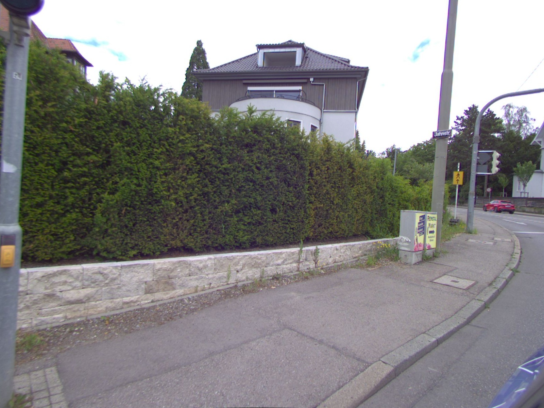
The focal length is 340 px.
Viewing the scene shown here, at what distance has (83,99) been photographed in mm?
3978

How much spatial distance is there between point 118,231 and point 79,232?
1.44 ft

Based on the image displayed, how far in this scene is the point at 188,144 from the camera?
480 centimetres

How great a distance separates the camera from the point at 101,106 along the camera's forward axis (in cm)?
420

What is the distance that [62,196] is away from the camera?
3815mm

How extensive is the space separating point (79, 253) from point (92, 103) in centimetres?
176

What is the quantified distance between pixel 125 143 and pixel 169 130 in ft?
1.99

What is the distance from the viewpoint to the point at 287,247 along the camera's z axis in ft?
20.0

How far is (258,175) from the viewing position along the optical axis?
5.78 metres

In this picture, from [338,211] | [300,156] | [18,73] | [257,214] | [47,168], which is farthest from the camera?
[338,211]

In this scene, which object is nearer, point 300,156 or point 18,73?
point 18,73

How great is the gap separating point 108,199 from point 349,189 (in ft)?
17.8

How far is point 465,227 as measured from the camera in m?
15.2

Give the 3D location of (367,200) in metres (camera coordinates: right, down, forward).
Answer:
(2.35, -0.09, 8.46)

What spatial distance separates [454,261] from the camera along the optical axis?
7.68 metres

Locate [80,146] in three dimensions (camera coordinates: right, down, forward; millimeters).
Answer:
(-2261, -653, 3880)

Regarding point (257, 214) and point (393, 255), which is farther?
point (393, 255)

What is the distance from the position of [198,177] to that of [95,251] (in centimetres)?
167

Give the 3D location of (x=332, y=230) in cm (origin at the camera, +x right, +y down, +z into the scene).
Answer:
(133, 56, 753)

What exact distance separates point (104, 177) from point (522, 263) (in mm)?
9376

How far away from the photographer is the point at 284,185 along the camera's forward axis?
20.9ft

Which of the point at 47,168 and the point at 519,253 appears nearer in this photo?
the point at 47,168

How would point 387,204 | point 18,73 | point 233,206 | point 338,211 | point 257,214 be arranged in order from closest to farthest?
1. point 18,73
2. point 233,206
3. point 257,214
4. point 338,211
5. point 387,204
